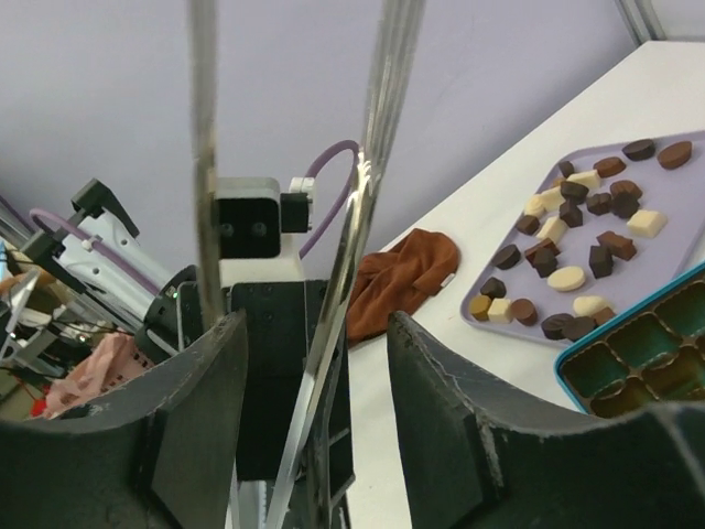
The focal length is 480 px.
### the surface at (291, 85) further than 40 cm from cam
yes

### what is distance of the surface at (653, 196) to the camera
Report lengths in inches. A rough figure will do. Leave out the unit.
22

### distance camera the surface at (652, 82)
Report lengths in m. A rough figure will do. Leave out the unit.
0.70

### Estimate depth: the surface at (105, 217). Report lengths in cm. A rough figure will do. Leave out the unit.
41

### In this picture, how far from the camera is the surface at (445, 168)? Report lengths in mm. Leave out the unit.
877

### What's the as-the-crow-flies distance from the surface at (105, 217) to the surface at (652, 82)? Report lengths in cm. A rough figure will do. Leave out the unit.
74

